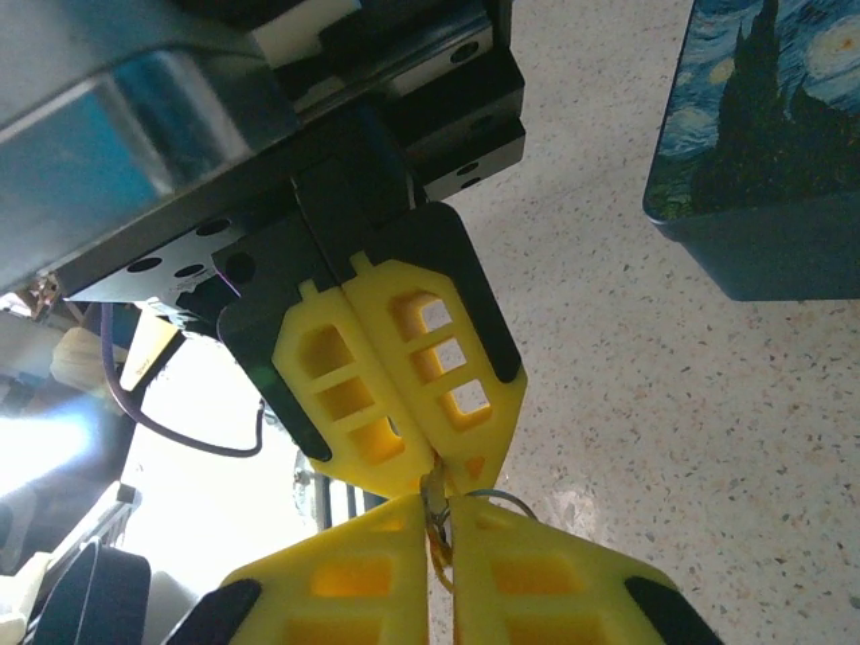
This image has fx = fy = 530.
Is the horizontal gap from the dark blue swirl-painted tin box located at (766,148) to the right edge bigger than half the image width? no
Should the camera swing left or right to carry the dark blue swirl-painted tin box located at (766,148) away from the centre of the view? left
